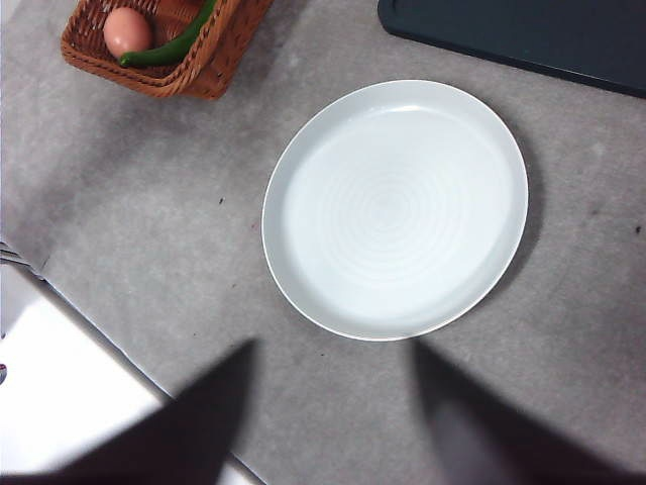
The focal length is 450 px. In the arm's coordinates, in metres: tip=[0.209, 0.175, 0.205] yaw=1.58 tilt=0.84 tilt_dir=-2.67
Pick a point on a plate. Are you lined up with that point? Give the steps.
Plate: at (396, 206)
Spot straight below the gripper: (462, 386)
Error right in the picture ~ -0.032 m
Error up in the picture ~ 0.120 m
Picture right, in the arm's axes = (cos(yaw), sin(yaw)) = (cos(1.58), sin(1.58)) = (-0.009, 1.000)
Picture up, in the arm's axes = (-sin(yaw), cos(yaw)) = (-1.000, -0.009)
Move = error right * picture right + error up * picture up = -0.032 * (-0.009, 1.000) + 0.120 * (-1.000, -0.009) = (-0.120, -0.033) m
Target = tip + move = (0.209, 0.175) + (-0.120, -0.033) = (0.089, 0.142) m
Length of the move = sqrt((-0.120)**2 + (-0.033)**2) = 0.124 m
Lined up (within 0.02 m)? 0.124 >= 0.02, so no
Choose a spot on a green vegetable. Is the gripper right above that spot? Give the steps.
Green vegetable: at (174, 51)
Spot straight below the gripper: (462, 386)
Error right in the picture ~ -0.203 m
Error up in the picture ~ 0.271 m
Picture right, in the arm's axes = (cos(yaw), sin(yaw)) = (cos(1.58), sin(1.58)) = (-0.009, 1.000)
Picture up, in the arm's axes = (-sin(yaw), cos(yaw)) = (-1.000, -0.009)
Move = error right * picture right + error up * picture up = -0.203 * (-0.009, 1.000) + 0.271 * (-1.000, -0.009) = (-0.269, -0.205) m
Target = tip + move = (0.209, 0.175) + (-0.269, -0.205) = (-0.060, -0.030) m
Length of the move = sqrt((-0.269)**2 + (-0.205)**2) = 0.338 m
Lined up (within 0.02 m)? 0.338 >= 0.02, so no
